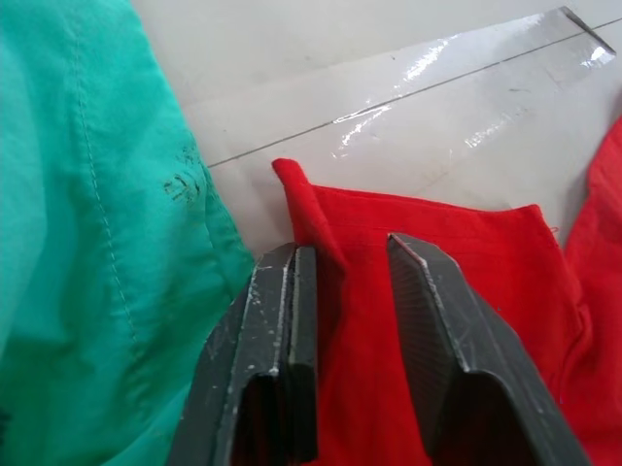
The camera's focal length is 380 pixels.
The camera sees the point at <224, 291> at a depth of 92 mm.
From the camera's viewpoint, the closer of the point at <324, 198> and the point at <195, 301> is the point at <195, 301>.
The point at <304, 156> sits 122 mm from the camera.
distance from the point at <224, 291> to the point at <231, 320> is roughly 27 mm
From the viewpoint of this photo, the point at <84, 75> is 94 mm away.
